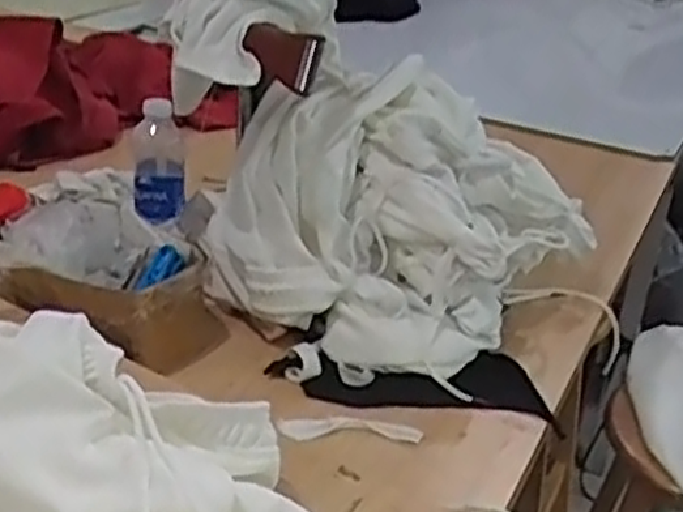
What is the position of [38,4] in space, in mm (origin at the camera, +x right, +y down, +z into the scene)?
(-636, -528, 1947)

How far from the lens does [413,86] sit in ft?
3.505

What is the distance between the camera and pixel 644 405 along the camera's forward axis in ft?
3.909

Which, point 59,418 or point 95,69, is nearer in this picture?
point 59,418

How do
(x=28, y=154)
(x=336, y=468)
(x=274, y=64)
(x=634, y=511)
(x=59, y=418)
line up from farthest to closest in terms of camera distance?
(x=28, y=154) → (x=634, y=511) → (x=274, y=64) → (x=336, y=468) → (x=59, y=418)

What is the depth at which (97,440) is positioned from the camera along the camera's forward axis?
0.611 meters

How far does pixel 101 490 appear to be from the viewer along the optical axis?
0.575 meters

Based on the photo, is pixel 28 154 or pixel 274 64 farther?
pixel 28 154

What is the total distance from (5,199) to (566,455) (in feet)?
4.155

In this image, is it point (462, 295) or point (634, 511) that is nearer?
point (462, 295)

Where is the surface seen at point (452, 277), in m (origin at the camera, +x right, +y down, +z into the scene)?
(0.112, 0.022, 0.942)

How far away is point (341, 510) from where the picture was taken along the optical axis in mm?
709

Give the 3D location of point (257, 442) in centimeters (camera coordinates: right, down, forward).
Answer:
(-6.0, 13.3, 66.5)

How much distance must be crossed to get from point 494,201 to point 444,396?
25.0 centimetres

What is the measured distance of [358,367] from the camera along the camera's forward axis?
0.935 metres

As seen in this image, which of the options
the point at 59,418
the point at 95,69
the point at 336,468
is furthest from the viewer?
the point at 95,69

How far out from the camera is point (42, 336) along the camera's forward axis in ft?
2.121

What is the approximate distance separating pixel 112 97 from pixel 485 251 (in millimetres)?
787

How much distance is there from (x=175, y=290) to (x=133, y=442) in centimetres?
29.7

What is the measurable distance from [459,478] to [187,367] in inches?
11.32

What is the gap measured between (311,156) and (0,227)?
12.82 inches

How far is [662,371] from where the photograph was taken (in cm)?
118.8

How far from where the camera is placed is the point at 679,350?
1.191 metres
